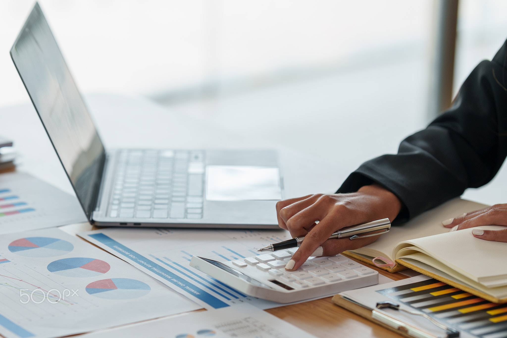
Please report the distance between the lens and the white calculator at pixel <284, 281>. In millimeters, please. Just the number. 689
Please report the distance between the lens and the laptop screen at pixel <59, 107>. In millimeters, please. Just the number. 859
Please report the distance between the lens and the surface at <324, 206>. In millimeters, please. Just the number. 772
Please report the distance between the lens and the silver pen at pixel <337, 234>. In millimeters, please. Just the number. 751
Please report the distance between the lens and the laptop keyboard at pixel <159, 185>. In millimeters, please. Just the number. 932
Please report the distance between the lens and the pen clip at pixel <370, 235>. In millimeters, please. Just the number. 770
